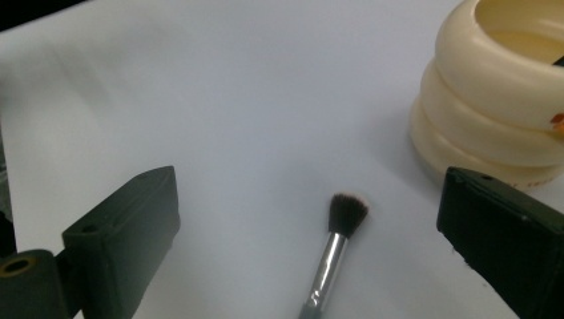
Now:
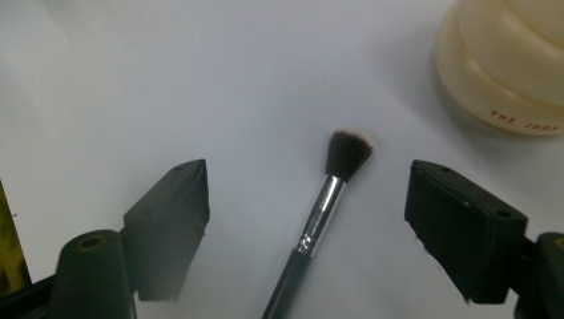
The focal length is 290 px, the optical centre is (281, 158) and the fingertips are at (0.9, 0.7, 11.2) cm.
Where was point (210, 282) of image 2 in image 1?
out of view
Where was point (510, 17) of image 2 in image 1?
[459, 104]
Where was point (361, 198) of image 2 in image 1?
[364, 252]
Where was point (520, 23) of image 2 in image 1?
[467, 107]
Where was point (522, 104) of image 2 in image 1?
[485, 166]
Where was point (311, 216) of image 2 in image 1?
[319, 270]
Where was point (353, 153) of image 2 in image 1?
[352, 212]
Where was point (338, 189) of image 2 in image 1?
[341, 244]
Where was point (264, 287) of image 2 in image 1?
out of view
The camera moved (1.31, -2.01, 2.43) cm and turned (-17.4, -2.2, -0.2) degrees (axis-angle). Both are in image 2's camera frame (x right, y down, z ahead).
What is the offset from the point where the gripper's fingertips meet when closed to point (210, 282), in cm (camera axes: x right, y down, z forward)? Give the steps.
In image 1: out of view, so can't triangulate
Depth by eye ~ 17.2 cm
Right of the camera = (x - centre x) * depth / focal length = (210 - 281) * 17.2 / 290 = -4.2 cm
Down from the camera = (y - centre y) * depth / focal length = (282 - 158) * 17.2 / 290 = 7.4 cm
From the fingertips = (right, down, depth) - fingertips = (-4.2, 7.4, 17.2) - (0.9, 0.7, 11.2) = (-5.1, 6.7, 6.0) cm
Would closing now pinch that exact spot? no
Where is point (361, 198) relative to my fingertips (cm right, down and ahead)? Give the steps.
In image 1: (364, 252)
Lens distortion: small
With the camera's turn undone = (364, 252) rotated by (17.4, 2.2, 0.2) degrees = (372, 162)
Disparity in y = 162 - 198 = -36 px
Pixels from centre = 162 - 158 = 4 px
Depth = (focal length * move down - pixels from centre * move ahead) / disparity = (290 * (-2.01) - 4 * 2.43) / (-36) = (-582.9 - 9.72) / (-36) = -592.62 / (-36) = 16.5 cm
Right of the camera = (x - centre x) * depth / focal length = (361 - 281) * 16.5 / 290 = 4.6 cm
Down from the camera = (y - centre y) * depth / focal length = (198 - 158) * 16.5 / 290 = 2.3 cm
From the fingertips = (right, down, depth) - fingertips = (4.6, 2.3, 16.5) - (0.9, 0.7, 11.2) = (3.7, 1.6, 5.3) cm
Would closing now pinch that exact spot? no
